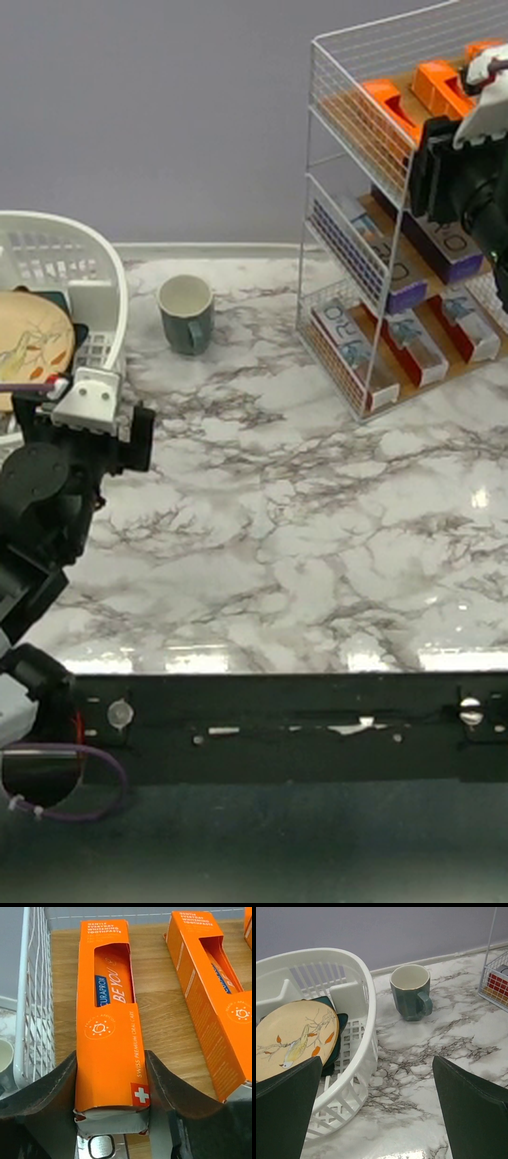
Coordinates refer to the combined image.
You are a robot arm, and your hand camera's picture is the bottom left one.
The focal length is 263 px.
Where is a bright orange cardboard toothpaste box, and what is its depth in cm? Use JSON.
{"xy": [108, 1014], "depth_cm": 13.8}
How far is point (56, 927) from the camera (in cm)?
25.7
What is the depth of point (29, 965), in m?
0.13
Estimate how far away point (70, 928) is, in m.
0.26
